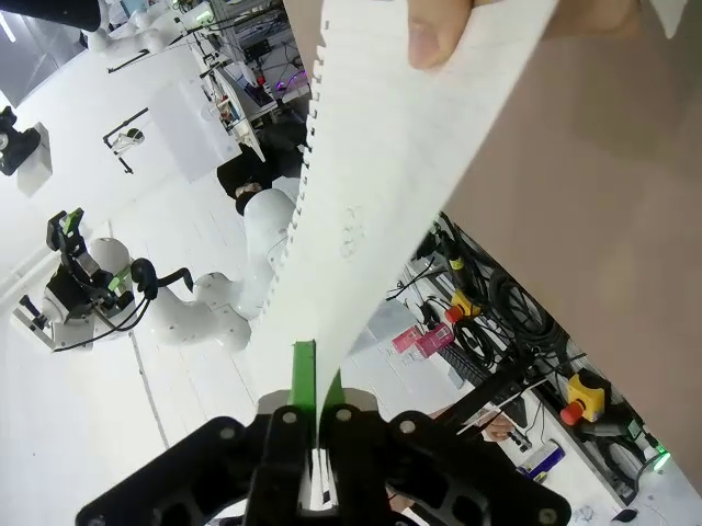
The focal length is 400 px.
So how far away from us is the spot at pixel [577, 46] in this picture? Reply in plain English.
Looks like 21.1 cm.
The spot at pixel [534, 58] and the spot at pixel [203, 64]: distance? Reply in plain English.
roughly 254.6 cm
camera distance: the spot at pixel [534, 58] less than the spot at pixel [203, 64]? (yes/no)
Yes
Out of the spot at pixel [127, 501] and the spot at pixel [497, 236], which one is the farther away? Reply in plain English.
Probably the spot at pixel [497, 236].
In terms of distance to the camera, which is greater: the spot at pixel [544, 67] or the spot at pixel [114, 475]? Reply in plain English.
The spot at pixel [114, 475] lies farther out.
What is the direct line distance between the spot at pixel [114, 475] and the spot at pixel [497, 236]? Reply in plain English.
Looks like 276.5 cm.
